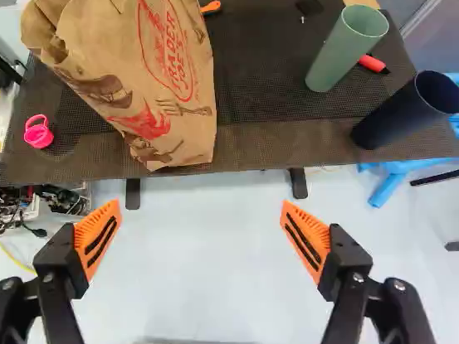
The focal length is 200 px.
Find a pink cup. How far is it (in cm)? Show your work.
Location: (39, 133)
Edge pixels: (24, 131), (51, 131)
Apparent size = 51 - 24 = 27 px
Real size ≈ 6.0 cm
Distance from the camera = focal length × real size / apparent size = 200 × 6.0 / 27 = 44.4 cm
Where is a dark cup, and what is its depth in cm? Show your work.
Location: (405, 111)
Edge pixels: (396, 93), (413, 131)
Apparent size = √((413 - 396)² + (131 - 93)²) = 42 px
Real size ≈ 7.8 cm
Distance from the camera = focal length × real size / apparent size = 200 × 7.8 / 42 = 37.1 cm
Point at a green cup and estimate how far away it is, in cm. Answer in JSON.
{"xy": [347, 48], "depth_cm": 37.9}
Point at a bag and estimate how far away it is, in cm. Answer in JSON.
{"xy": [157, 65], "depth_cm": 29.3}
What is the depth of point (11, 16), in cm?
68.0
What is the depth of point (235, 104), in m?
0.50
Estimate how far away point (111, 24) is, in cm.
19.8
